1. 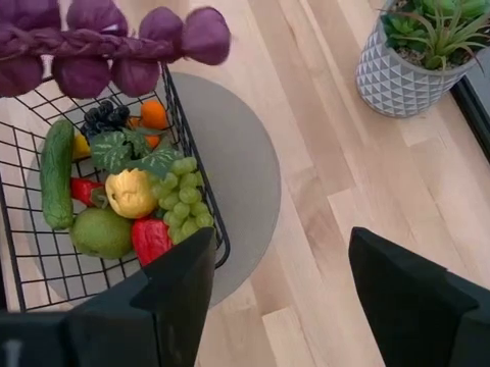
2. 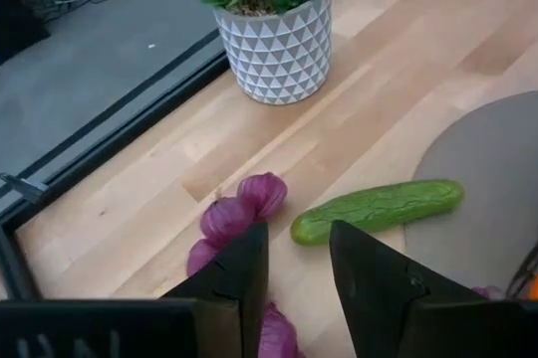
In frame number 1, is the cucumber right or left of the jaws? left
